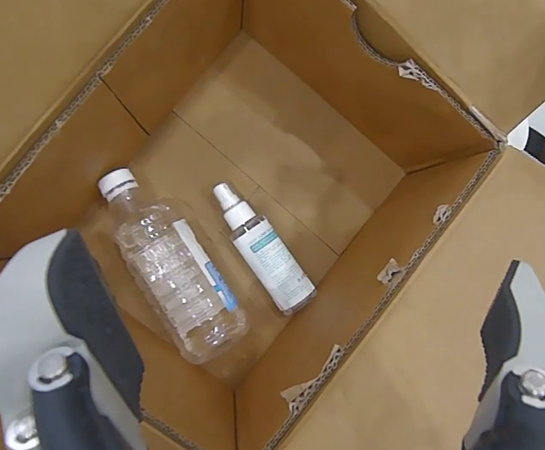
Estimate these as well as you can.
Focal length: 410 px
Work out whether pixel x=177, y=76 or pixel x=397, y=156 is the more distant one.
Answer: Comparing pixel x=397, y=156 and pixel x=177, y=76, the more distant object is pixel x=397, y=156.
The spray bottle located at x=264, y=254 is how far from the camera? Use millimetres. Roughly is fine.
Answer: From the viewpoint of this photo, the spray bottle located at x=264, y=254 is 387 millimeters away.
Looking at this photo, what's the depth of pixel x=84, y=12? Use millimetres. Roughly is fine.
Answer: As far as I can tell, pixel x=84, y=12 is 236 millimeters from the camera.
What's the range from the camera to pixel x=164, y=321? Use millimetres. Roughly is fine.
Answer: As far as I can tell, pixel x=164, y=321 is 368 millimeters from the camera.
Which would the camera see as farther away: pixel x=368, y=249 or pixel x=385, y=262?
Answer: Of the two, pixel x=368, y=249 and pixel x=385, y=262, the farther is pixel x=368, y=249.
Give me the direct distance from pixel x=84, y=12 to the spray bottle located at x=264, y=254. Use millimetres. Roughly is fine.
Answer: The distance from pixel x=84, y=12 to the spray bottle located at x=264, y=254 is 231 millimeters.
Pixel x=208, y=24: more than 800 millimeters from the lens or not? Reply YES or NO.
Answer: NO.
